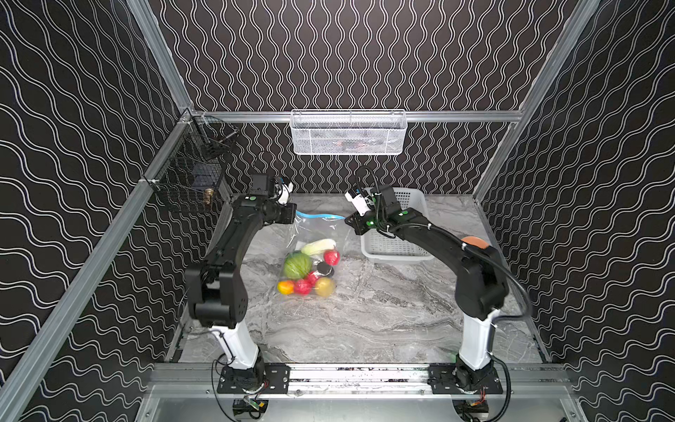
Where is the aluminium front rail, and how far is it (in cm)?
(537, 381), 77.2 cm
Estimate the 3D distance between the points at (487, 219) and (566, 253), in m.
0.456
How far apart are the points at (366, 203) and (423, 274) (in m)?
0.383
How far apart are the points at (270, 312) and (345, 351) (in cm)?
28.1
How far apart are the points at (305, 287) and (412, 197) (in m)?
0.592
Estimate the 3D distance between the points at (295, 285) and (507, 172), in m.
0.948
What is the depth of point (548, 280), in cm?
83.3
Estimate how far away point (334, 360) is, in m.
0.798
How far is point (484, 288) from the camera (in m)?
0.516
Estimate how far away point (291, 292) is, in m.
0.881
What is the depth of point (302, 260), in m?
0.897
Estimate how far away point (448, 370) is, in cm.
77.0
